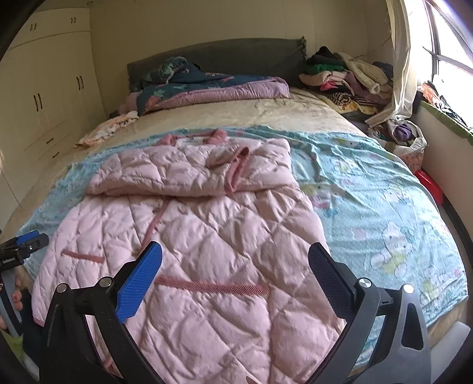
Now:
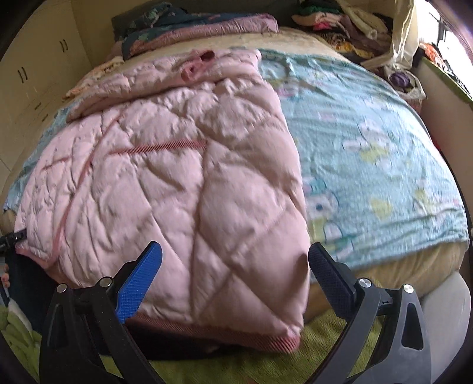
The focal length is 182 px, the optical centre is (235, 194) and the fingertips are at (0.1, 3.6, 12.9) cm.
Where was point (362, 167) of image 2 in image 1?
[384, 281]
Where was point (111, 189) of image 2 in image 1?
[179, 327]
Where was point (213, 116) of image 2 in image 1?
[272, 258]
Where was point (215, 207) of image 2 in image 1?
[287, 349]
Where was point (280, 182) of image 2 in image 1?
[329, 320]
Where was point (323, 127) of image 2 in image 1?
[356, 249]
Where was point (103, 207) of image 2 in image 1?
[175, 343]
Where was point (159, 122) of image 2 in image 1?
[214, 255]
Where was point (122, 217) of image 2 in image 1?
[202, 356]
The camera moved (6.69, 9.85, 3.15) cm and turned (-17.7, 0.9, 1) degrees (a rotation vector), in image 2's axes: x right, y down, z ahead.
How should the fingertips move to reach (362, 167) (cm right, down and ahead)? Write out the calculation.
Match in image 1: (384, 281)
Lens distortion: too large to triangulate
Estimated depth: about 18.0 cm
Right of the camera: about 15.4 cm
Down from the camera: about -3.2 cm
From the fingertips = (right, down, depth) - fingertips = (15.4, -3.2, 18.0) - (0.1, 3.6, 12.9) = (15.3, -6.8, 5.1) cm
Between the fingers? no
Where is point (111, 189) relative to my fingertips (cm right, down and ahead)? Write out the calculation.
Match in image 1: (179, 327)
Lens distortion: too large to triangulate
Estimated depth: about 15.4 cm
Right of the camera: about -12.6 cm
Down from the camera: about -0.4 cm
From the fingertips = (right, down, depth) - fingertips = (-12.6, -0.4, 15.4) - (0.1, 3.6, 12.9) = (-12.7, -4.0, 2.5) cm
Between the fingers? no
